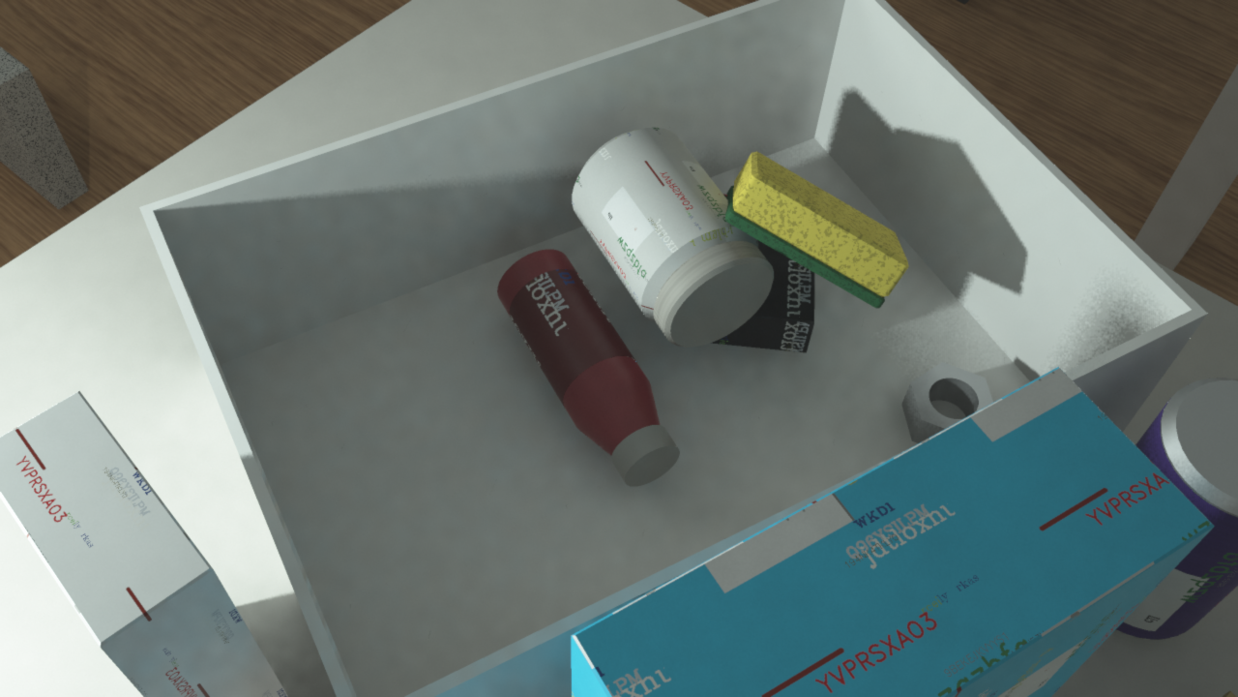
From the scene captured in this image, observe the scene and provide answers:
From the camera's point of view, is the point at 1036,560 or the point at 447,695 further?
the point at 447,695

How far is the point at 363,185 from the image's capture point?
21.97 inches

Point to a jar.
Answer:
(670, 237)

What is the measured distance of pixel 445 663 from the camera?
0.513m

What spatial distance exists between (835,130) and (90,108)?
5.550 ft

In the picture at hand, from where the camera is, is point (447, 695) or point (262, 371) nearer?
point (447, 695)

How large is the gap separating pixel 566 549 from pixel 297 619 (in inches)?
4.94

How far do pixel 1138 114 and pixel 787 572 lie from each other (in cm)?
202.6

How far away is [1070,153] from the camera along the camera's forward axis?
6.565 feet

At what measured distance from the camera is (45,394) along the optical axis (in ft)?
1.945

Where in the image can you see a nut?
(942,388)

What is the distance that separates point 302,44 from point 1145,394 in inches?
73.34

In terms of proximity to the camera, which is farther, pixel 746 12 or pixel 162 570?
pixel 746 12

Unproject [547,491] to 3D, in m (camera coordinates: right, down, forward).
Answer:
(-0.034, 0.069, 0.565)

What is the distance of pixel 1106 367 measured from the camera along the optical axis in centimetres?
47.8

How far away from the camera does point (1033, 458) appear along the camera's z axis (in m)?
0.321

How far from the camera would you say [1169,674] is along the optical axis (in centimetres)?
52.3

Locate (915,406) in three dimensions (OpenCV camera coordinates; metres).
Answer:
(0.147, 0.029, 0.578)

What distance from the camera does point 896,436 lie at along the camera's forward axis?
58.9 centimetres
